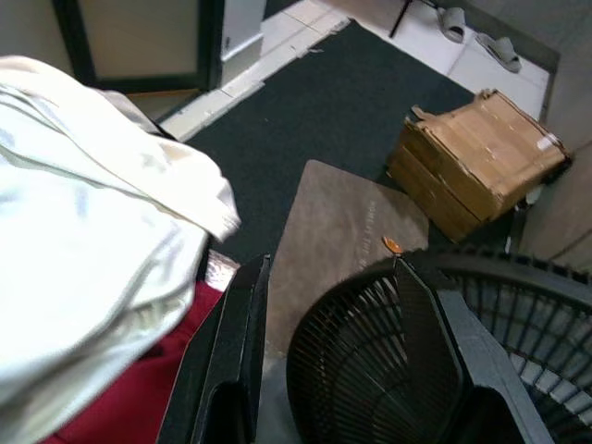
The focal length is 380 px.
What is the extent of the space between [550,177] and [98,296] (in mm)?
1079

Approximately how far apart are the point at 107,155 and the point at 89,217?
1.95 inches

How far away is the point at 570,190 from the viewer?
2.774 ft

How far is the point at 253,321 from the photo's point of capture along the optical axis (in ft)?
0.264

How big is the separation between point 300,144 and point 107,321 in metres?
0.860

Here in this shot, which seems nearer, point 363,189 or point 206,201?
point 206,201

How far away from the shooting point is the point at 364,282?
0.942 ft

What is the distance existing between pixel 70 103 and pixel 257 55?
3.080 feet

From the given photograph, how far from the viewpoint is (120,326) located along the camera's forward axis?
0.587 feet

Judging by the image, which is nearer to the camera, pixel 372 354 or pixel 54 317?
pixel 54 317

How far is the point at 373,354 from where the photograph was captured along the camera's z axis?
1.009ft

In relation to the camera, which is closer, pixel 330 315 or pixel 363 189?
pixel 330 315

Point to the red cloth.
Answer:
(140, 388)

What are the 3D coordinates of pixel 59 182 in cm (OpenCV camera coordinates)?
(-12.5, -1.8, 19.7)

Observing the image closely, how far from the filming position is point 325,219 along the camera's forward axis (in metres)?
0.896

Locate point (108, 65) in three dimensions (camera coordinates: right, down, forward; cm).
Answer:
(-41.4, -33.6, 82.7)

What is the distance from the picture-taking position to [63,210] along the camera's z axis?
188 millimetres

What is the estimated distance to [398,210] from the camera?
0.959 metres
